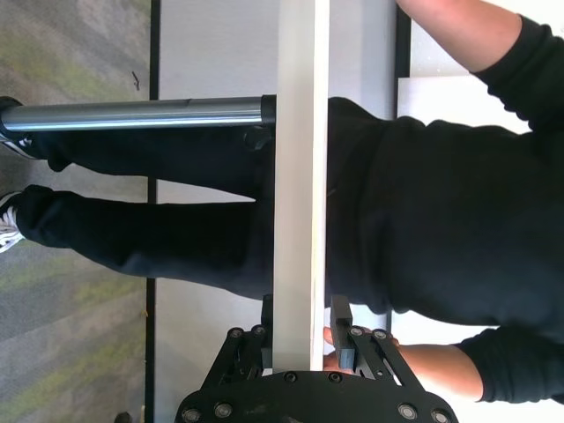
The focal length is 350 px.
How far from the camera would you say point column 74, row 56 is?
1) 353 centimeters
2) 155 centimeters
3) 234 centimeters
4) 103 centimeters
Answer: 4
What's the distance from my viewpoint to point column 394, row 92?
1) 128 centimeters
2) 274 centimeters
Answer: 1
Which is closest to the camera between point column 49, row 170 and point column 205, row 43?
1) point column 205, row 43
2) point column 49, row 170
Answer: 2
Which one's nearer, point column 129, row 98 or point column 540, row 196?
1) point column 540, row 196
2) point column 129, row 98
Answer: 1
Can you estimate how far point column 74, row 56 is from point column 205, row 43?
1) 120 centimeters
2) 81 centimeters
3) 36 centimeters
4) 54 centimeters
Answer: 4
